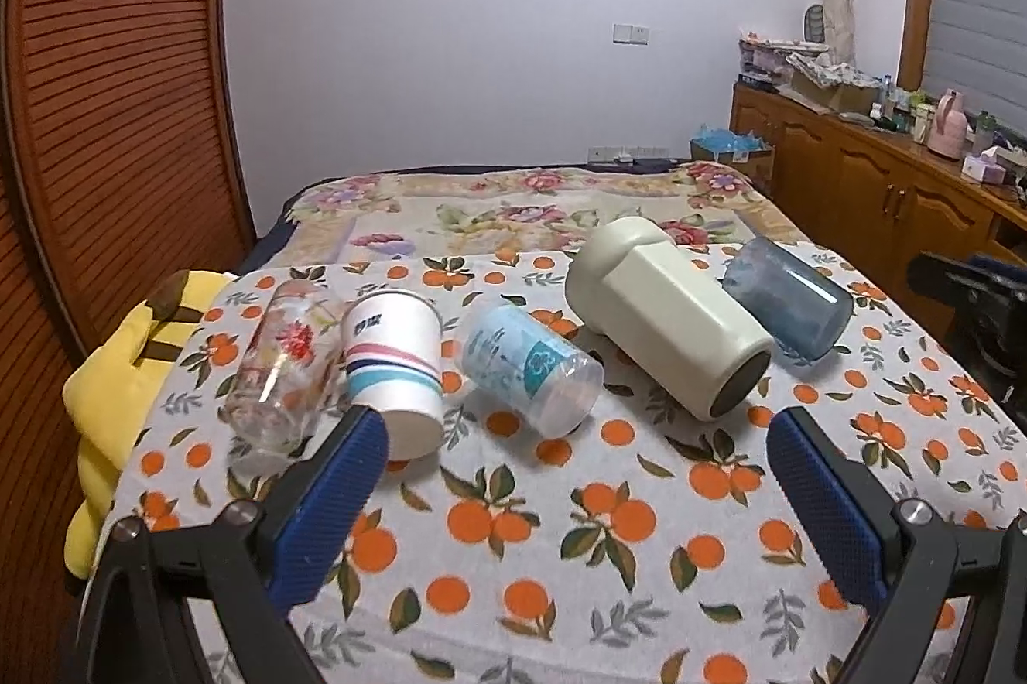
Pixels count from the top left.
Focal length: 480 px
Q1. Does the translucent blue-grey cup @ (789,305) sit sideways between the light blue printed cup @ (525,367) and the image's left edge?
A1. no

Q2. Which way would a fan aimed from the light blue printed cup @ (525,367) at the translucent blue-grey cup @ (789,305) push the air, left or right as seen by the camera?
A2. right

